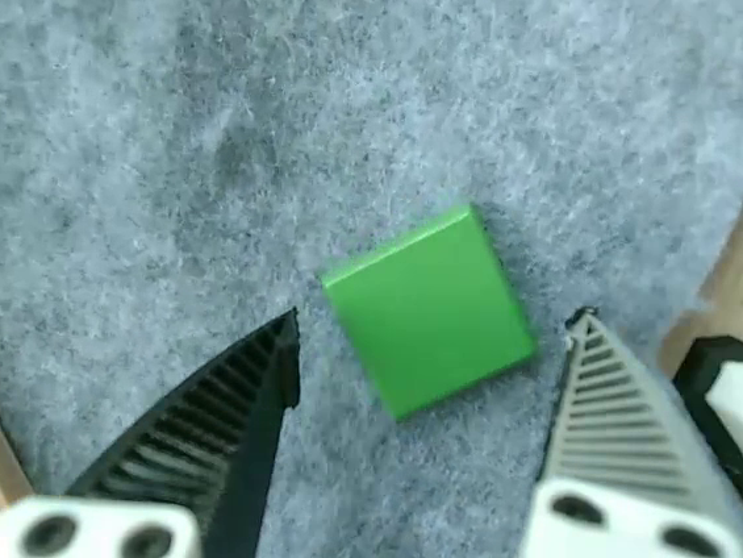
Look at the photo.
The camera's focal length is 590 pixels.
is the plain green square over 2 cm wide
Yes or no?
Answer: Yes
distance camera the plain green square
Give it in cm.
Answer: Approx. 12.6 cm
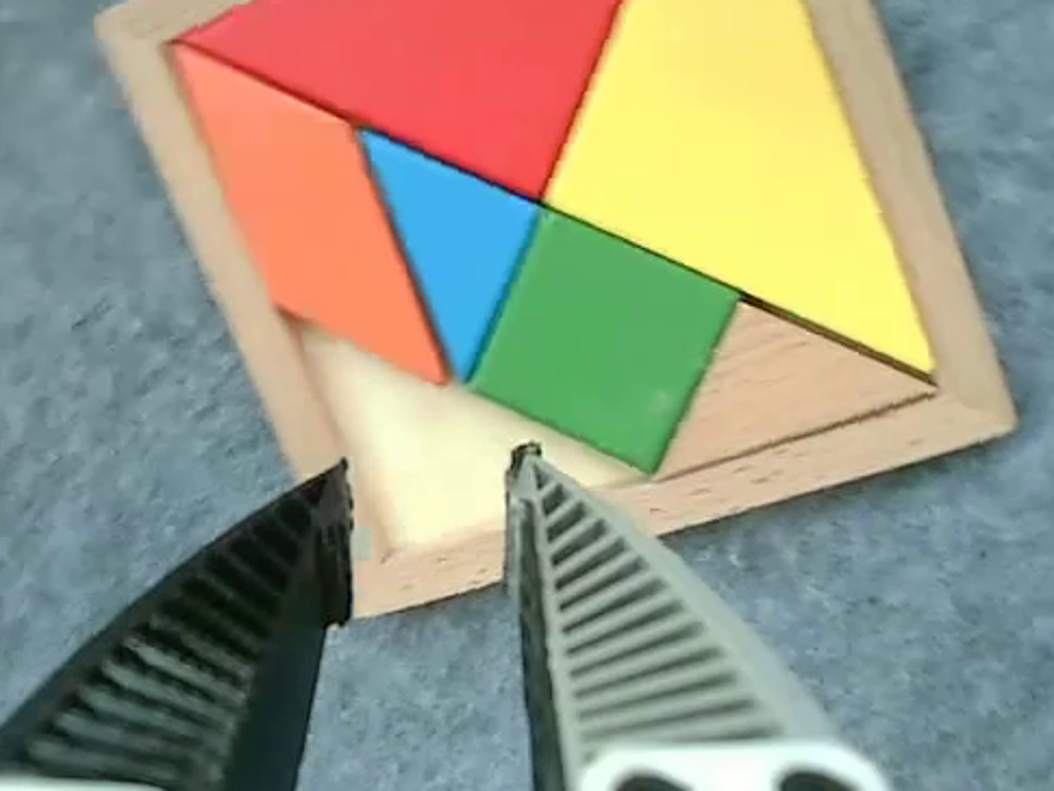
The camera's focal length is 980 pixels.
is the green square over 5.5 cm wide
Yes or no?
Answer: No
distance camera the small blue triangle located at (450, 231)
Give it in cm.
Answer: Approx. 16.9 cm
